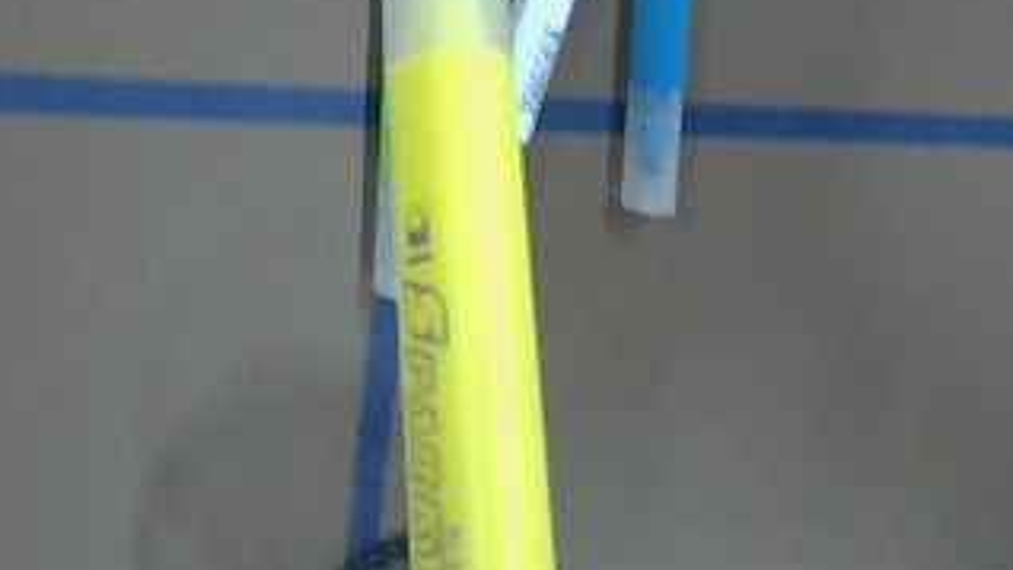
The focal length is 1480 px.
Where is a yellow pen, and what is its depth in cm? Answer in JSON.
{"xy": [482, 565], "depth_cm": 18.0}
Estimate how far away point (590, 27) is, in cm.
40.8
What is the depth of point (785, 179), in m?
0.439
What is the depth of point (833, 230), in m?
0.449
